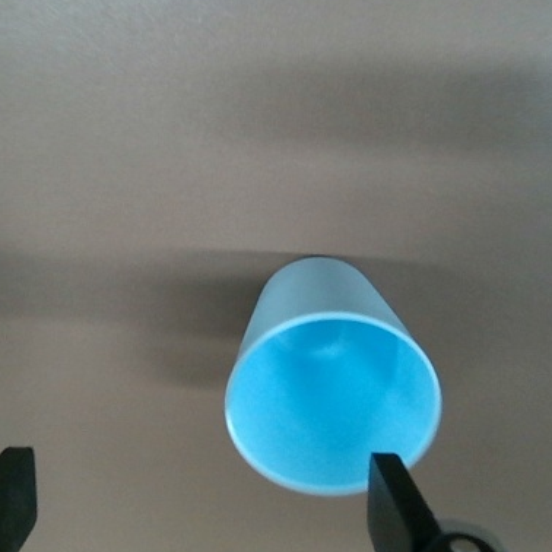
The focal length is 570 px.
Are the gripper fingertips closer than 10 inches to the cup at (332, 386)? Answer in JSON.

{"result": true}

